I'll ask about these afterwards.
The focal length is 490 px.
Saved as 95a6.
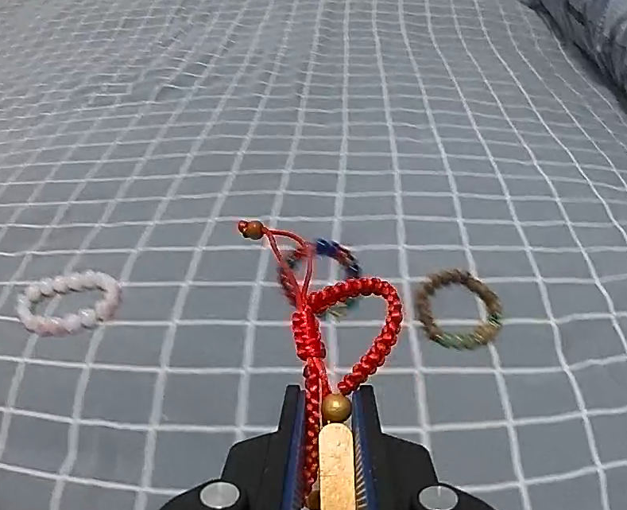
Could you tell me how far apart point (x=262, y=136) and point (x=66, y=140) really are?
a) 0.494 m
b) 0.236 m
b) 0.236 m

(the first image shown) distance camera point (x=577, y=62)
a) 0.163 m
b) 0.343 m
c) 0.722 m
c) 0.722 m

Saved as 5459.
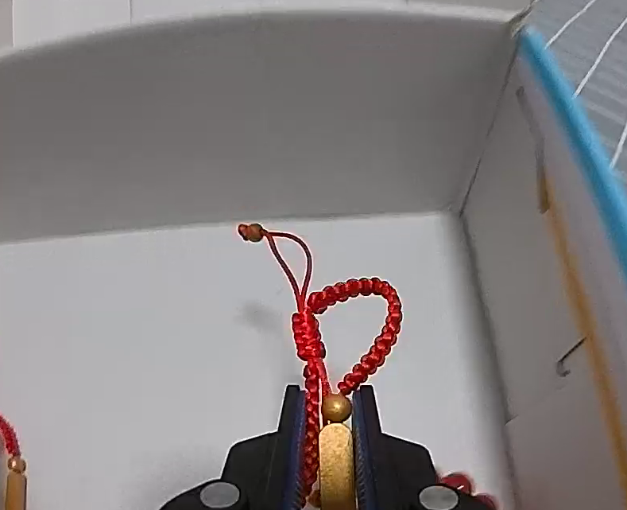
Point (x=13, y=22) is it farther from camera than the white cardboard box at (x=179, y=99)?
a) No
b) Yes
b) Yes

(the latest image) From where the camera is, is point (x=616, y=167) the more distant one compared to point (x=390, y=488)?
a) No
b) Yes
b) Yes

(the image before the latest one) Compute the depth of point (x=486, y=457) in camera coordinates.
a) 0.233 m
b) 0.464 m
a) 0.233 m

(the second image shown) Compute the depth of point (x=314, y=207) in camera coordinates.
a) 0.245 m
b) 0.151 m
a) 0.245 m

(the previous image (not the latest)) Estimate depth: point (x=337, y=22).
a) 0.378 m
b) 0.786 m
b) 0.786 m

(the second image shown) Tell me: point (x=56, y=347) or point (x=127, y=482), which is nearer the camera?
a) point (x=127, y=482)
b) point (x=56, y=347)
a) point (x=127, y=482)

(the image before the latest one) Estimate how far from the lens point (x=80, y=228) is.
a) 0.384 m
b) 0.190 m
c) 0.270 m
a) 0.384 m

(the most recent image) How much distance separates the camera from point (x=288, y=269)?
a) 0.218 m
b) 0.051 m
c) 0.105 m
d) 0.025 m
a) 0.218 m

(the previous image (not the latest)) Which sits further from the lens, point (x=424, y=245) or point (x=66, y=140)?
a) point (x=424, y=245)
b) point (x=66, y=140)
b) point (x=66, y=140)

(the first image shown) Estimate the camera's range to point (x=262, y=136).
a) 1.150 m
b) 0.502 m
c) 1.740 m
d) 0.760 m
b) 0.502 m

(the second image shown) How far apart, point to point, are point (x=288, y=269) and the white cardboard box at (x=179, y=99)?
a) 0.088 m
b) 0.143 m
a) 0.088 m

